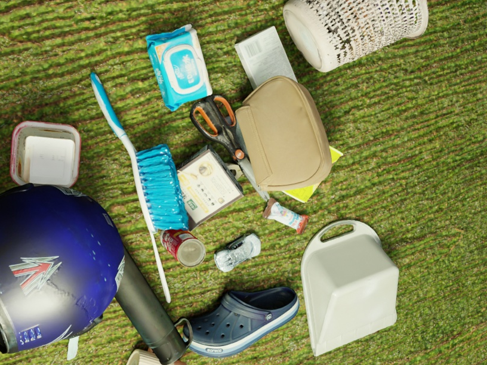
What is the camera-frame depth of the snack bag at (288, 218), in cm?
113.2
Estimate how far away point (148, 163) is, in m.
0.947
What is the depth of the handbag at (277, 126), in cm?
100.2
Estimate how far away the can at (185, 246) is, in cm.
101.2
